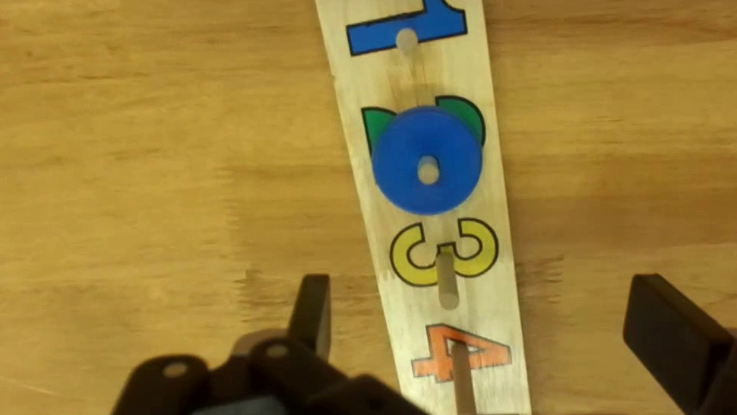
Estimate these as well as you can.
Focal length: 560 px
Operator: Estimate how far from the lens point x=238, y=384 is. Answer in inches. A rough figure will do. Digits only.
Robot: 4
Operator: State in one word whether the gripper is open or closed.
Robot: Open
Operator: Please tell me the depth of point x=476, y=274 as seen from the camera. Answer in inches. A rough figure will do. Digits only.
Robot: 9
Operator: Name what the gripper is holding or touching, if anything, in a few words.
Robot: Nothing at all
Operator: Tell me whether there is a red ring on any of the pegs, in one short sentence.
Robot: No, there is no red ring on any of the pegs.
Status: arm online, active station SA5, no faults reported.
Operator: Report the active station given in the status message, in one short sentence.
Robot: The active station is SA5.
